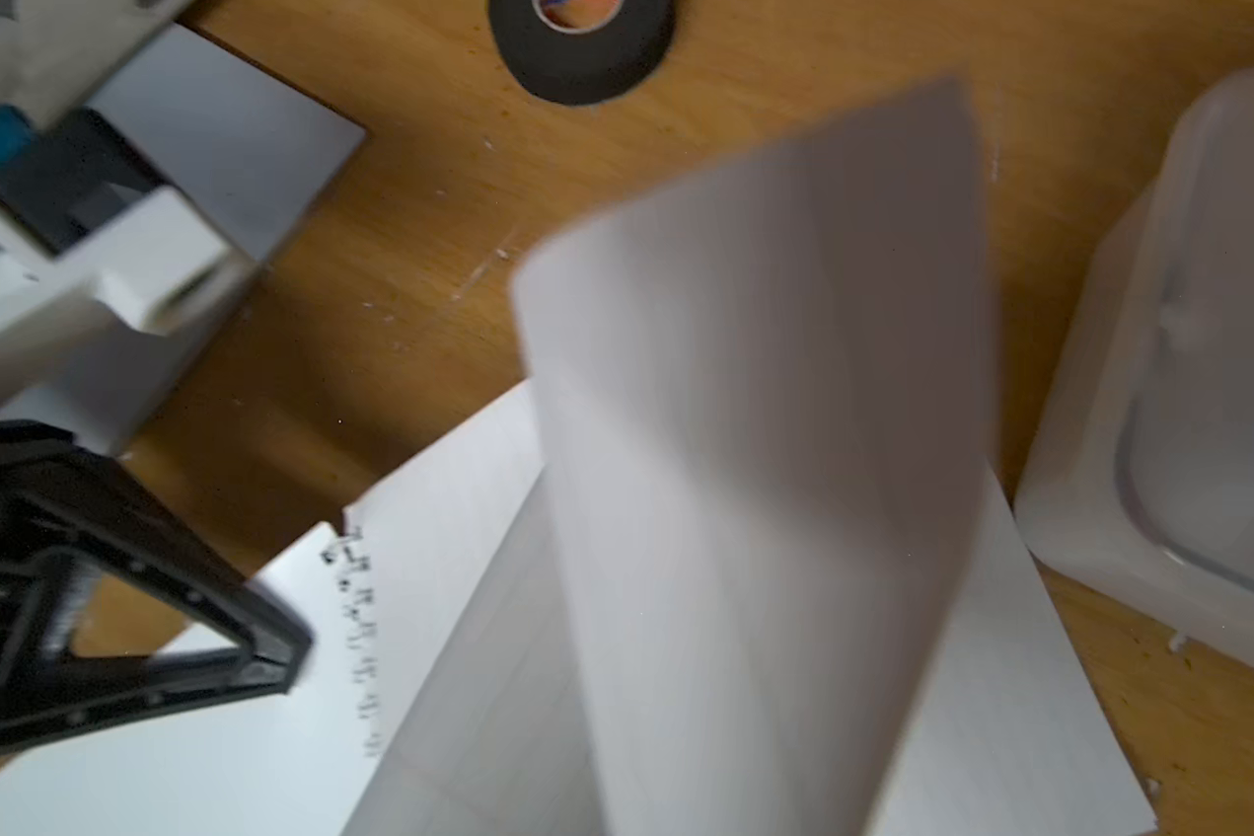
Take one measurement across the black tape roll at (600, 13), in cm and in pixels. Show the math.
Actual size ≈ 8.6 cm
Edge pixels: (489, 13), (673, 13)
Apparent size = 673 - 489 = 184 px
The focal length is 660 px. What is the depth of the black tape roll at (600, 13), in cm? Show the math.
Depth = focal length * actual size / apparent size = 660 * 8.6 / 184 = 30.8 cm
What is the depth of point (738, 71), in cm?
31.5
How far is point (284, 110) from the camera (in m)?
0.319
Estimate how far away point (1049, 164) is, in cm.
29.0
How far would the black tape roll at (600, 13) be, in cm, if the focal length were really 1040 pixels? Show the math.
Depth = focal length * actual size / apparent size = 1040 * 8.6 / 184 = 48.6 cm
